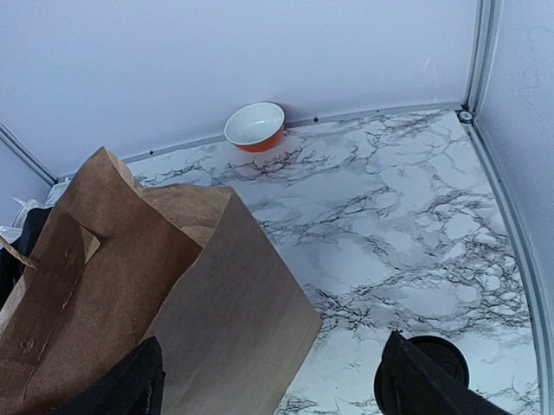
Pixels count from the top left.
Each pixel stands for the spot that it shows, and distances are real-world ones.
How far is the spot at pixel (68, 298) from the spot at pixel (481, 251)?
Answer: 0.481 meters.
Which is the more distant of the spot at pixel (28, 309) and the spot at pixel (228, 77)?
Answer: The spot at pixel (228, 77).
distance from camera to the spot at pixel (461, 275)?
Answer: 0.344 meters.
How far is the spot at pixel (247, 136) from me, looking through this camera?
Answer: 0.573 meters.
